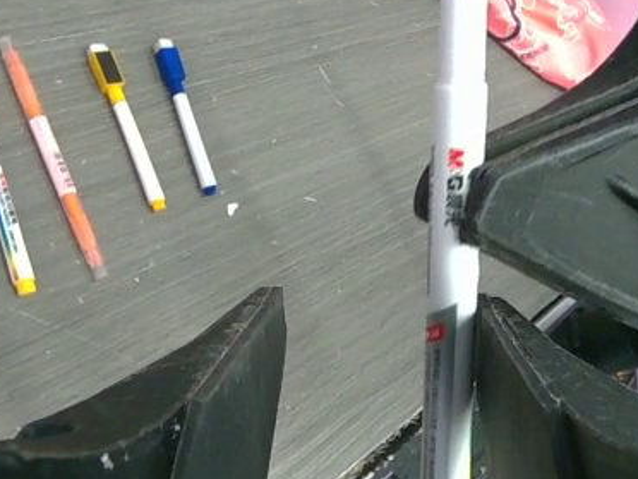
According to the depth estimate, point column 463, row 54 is 12 centimetres from the camera.
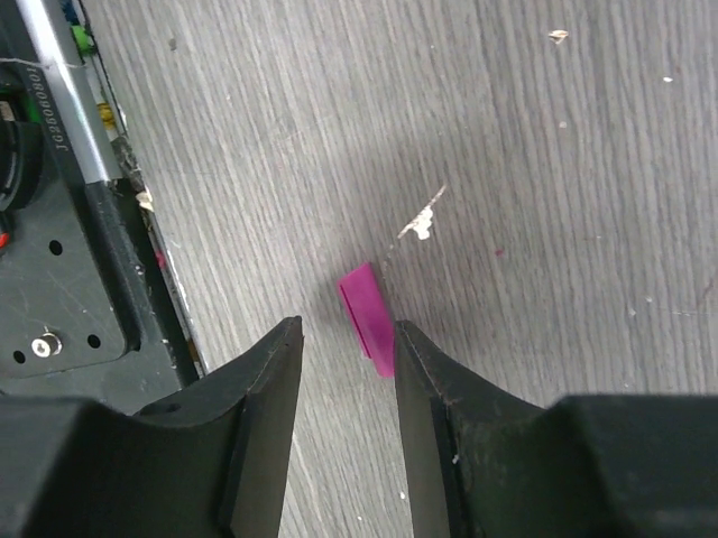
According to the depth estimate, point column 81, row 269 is 17 centimetres from the camera.
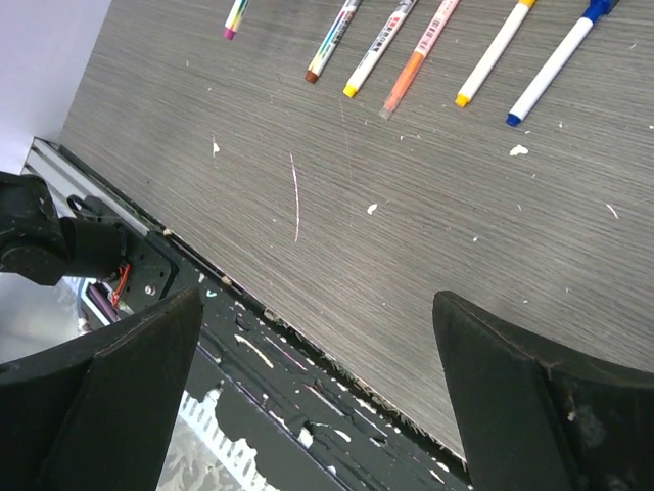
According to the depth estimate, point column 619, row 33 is 24 centimetres from the camera.
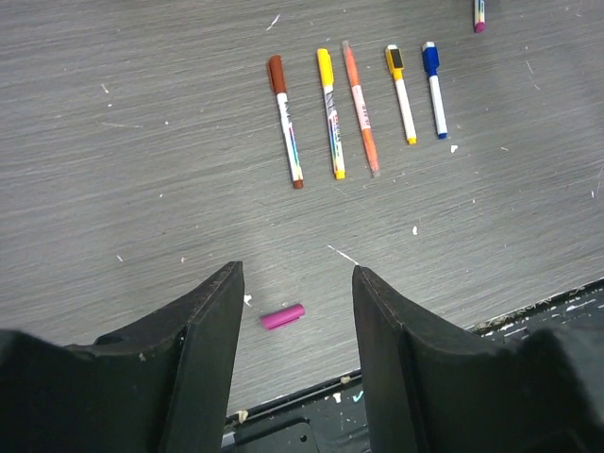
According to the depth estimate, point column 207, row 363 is 9 centimetres from the camera.
